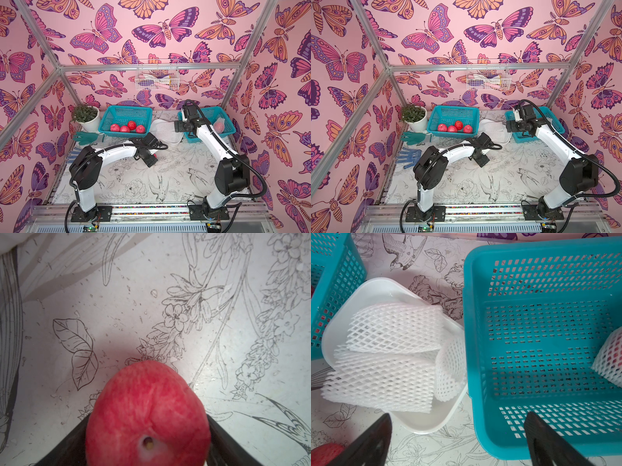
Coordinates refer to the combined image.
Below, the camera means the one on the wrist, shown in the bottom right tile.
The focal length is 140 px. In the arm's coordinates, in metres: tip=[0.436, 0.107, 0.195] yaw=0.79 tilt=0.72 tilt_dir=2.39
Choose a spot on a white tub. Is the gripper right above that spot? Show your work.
White tub: at (425, 424)
Going straight down, the gripper lands at: (460, 400)
Offset right in the picture ≈ -0.050 m
Offset up in the picture ≈ -0.033 m
Picture right, in the arm's axes = (cos(yaw), sin(yaw)) = (cos(0.79), sin(0.79)) = (0.704, 0.710)
Picture up, in the arm's axes = (-sin(yaw), cos(yaw)) = (-0.710, 0.704)
Move = offset right × picture right + offset up × picture up = -0.050 × (0.704, 0.710) + (-0.033) × (-0.710, 0.704) = (-0.012, -0.059) m
Goal = tip + move = (0.436, 0.107) + (-0.012, -0.059) = (0.424, 0.048) m
Distance to move = √((-0.012)² + (-0.059)²) = 0.060 m
Lined up (within 0.02 m)? 0.060 ≥ 0.02, so no
